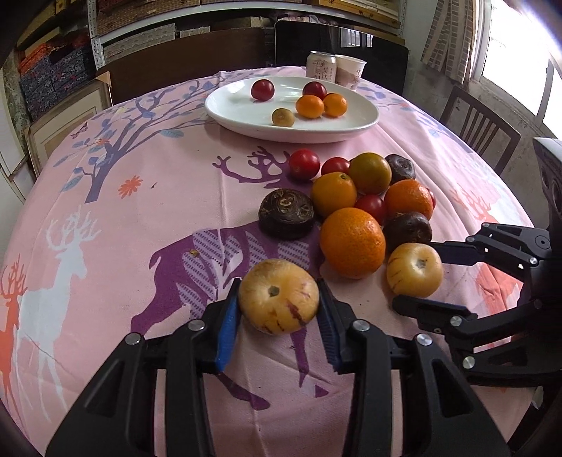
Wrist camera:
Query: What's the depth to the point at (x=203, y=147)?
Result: Roughly 23.6 cm.
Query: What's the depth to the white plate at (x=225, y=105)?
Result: Roughly 28.6 cm.
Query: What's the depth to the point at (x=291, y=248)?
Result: Roughly 16.0 cm.
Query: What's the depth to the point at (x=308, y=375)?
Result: Roughly 10.7 cm.
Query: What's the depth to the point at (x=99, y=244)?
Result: Roughly 15.1 cm.
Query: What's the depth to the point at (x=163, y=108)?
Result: Roughly 33.7 cm.
